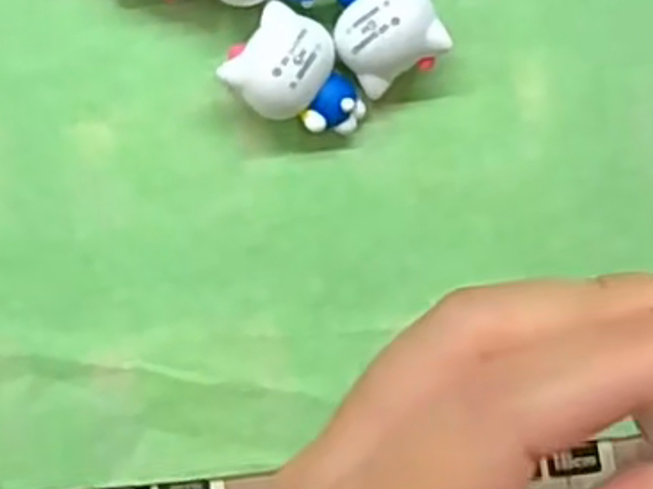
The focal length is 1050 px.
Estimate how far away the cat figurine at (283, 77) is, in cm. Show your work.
Endpoints: (248, 38), (361, 125)
Actual size: about 3.4 cm
Size in the image = sqrt((361 - 248)^2 + (125 - 38)^2) = 143 px
Distance = focal length * actual size / size in the image = 1050 * 3.4 / 143 = 25.0 cm
